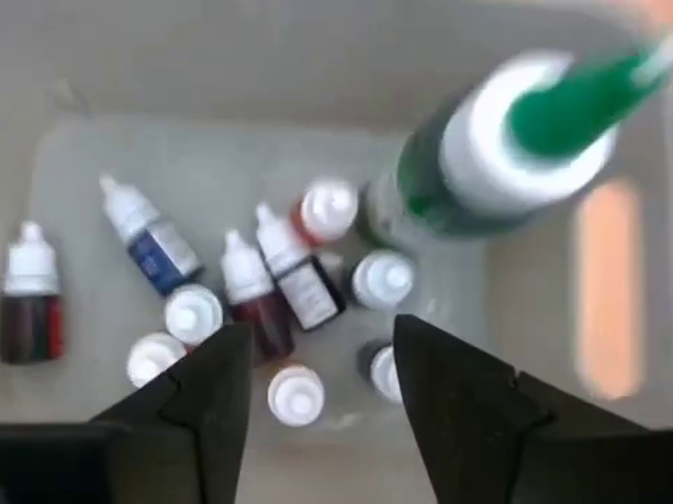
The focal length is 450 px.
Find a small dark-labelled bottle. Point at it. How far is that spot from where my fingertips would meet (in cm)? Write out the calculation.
Where the fingertips would meet: at (326, 330), depth ~ 10.9 cm
Small dark-labelled bottle: at (31, 333), depth ~ 15.4 cm
Ahead = object depth - fingertip depth = 15.4 - 10.9 = 4.5 cm
Right of the fingertips ~ -9.7 cm
Down from the fingertips ~ 0.9 cm
Total distance = sqrt(ahead**2 + right**2 + down**2) = sqrt(4.5**2 + (-9.7)**2 + 0.9**2) = 10.7 cm
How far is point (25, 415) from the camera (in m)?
0.160
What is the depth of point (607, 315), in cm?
18.0
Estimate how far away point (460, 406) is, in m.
0.074
